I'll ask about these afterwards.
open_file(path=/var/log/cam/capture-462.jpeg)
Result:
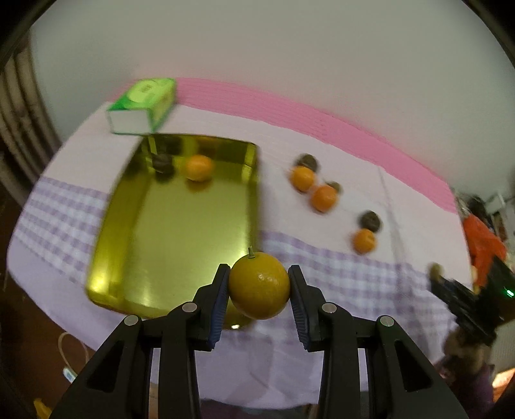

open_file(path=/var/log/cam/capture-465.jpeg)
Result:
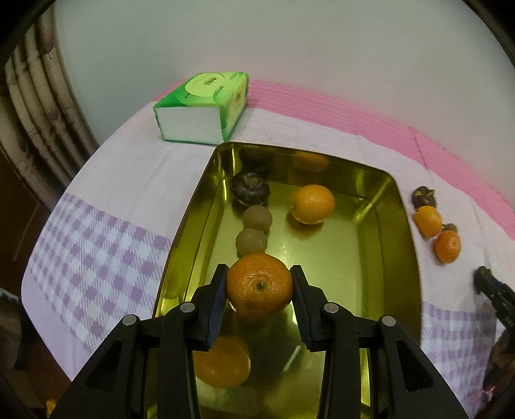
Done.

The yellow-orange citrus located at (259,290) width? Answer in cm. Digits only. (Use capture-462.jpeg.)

3.2

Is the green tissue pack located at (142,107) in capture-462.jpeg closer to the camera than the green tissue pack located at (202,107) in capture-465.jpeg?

No

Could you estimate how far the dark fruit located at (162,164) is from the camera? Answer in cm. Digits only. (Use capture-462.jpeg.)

24.9

